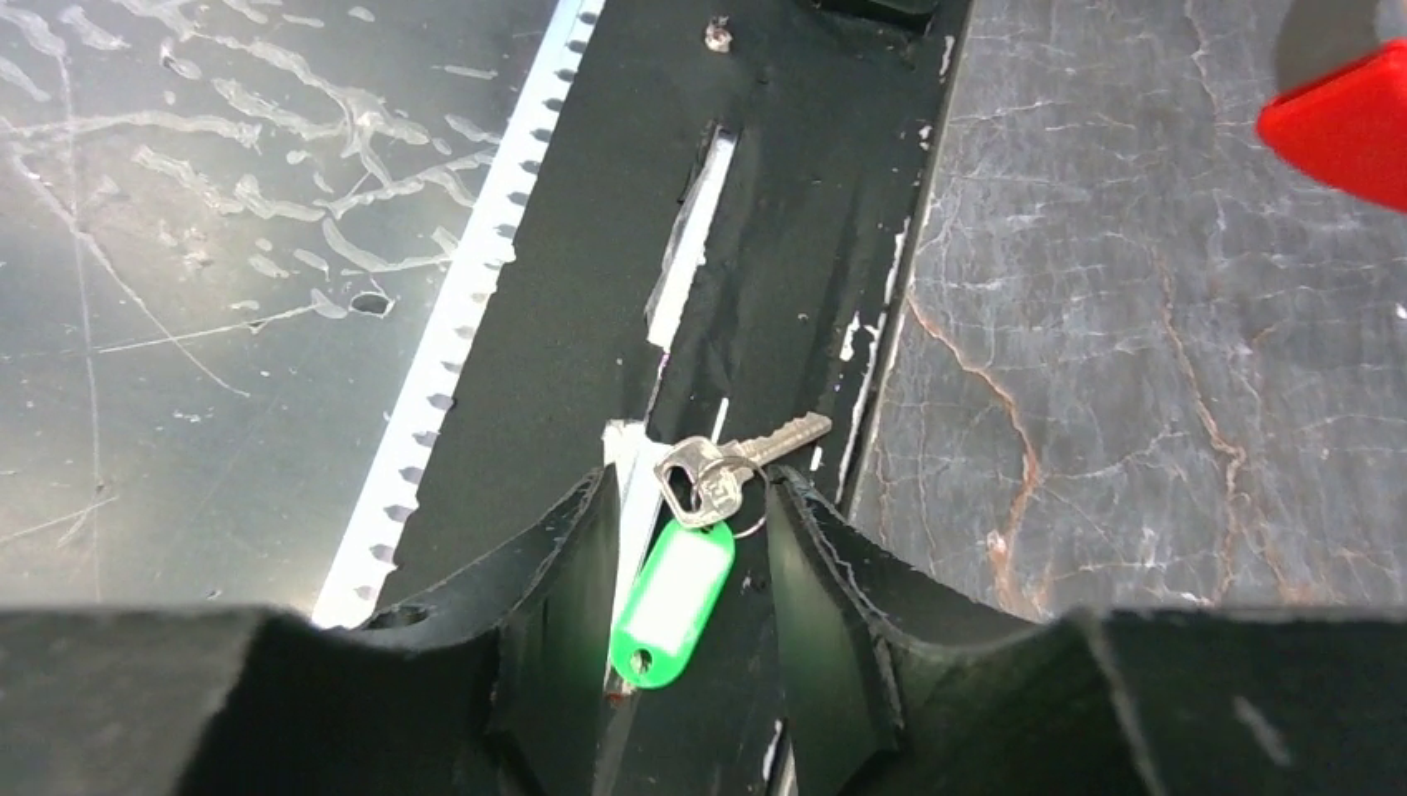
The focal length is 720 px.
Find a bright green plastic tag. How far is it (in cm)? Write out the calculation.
Position in the image: (686, 567)
Edges: (633, 683), (704, 529)
Apparent size = √((704 − 633)² + (683 − 529)²) = 170 px
Actual size ≈ 4.4 cm
Distance from the camera = focal length × actual size ÷ apparent size = 720 × 4.4 ÷ 170 = 18.6 cm
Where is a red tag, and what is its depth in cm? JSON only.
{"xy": [1331, 125], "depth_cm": 11.2}
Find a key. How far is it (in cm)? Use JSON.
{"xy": [696, 451], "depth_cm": 20.3}
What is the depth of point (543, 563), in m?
0.094
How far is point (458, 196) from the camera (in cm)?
21.2
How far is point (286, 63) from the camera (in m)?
0.215
